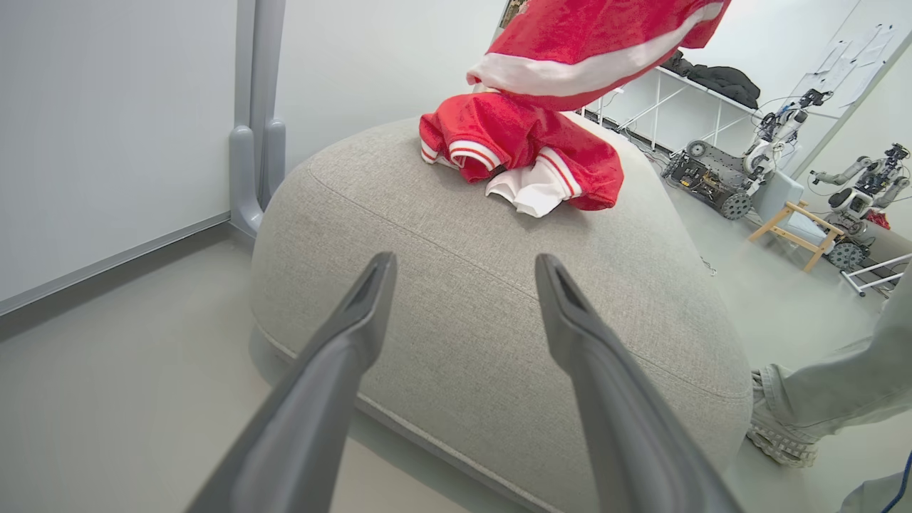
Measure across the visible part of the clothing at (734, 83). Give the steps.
Actual size ≈ 57.3 cm
Opposite edges: (695, 65), (759, 95)
Size in pixels = √((759 - 695)² + (95 - 65)²) = 71 px
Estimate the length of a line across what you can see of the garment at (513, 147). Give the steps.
Actual size ≈ 20.9 cm
Opposite edges: (438, 108), (615, 201)
Size in pixels = √((615 - 438)² + (201 - 108)²) = 200 px
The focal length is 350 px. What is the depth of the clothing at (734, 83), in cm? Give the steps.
Distance from the camera = focal length × actual size / size in pixels = 350 × 57.3 / 71 = 282.5 cm
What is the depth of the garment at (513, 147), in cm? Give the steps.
Distance from the camera = focal length × actual size / size in pixels = 350 × 20.9 / 200 = 36.6 cm
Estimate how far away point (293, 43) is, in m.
0.555
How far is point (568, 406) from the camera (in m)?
0.306
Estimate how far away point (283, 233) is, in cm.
35.1
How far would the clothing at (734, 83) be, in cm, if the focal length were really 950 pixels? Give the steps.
Distance from the camera = focal length × actual size / size in pixels = 950 × 57.3 / 71 = 766.7 cm
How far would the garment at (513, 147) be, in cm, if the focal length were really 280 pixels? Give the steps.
Distance from the camera = focal length × actual size / size in pixels = 280 × 20.9 / 200 = 29.3 cm
